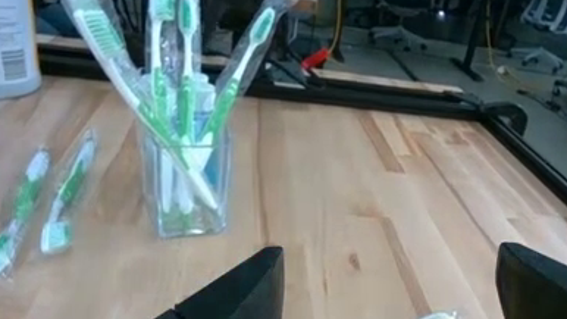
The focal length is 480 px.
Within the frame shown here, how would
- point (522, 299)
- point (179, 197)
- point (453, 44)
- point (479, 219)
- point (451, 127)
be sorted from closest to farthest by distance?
point (522, 299), point (179, 197), point (479, 219), point (451, 127), point (453, 44)

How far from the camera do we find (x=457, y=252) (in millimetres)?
406

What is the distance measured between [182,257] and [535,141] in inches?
126.30

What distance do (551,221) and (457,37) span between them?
4.791 meters

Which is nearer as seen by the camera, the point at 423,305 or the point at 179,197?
the point at 423,305

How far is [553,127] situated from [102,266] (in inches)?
147.12

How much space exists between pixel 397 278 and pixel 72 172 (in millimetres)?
292

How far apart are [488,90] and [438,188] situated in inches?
156.22

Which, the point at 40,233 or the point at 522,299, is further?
the point at 40,233

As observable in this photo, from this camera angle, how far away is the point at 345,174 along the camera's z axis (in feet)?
1.699

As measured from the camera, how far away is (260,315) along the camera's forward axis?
8.8 cm

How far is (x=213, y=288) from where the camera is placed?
0.084 m

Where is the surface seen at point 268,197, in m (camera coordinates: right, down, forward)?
(-0.013, 0.036, 0.459)

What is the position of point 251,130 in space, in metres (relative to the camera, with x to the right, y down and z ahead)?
(-0.036, -0.035, 0.597)

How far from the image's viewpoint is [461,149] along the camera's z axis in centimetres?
62.4

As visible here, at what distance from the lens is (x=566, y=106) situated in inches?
153.36

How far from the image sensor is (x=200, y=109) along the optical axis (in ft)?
1.136

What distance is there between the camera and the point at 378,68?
13.548ft

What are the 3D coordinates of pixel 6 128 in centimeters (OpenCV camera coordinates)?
(-27.3, -2.9, 52.3)

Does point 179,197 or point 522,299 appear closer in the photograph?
point 522,299

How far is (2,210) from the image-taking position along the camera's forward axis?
0.399 meters

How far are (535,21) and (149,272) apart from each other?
552.8 centimetres

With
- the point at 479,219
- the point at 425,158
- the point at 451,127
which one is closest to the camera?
the point at 479,219
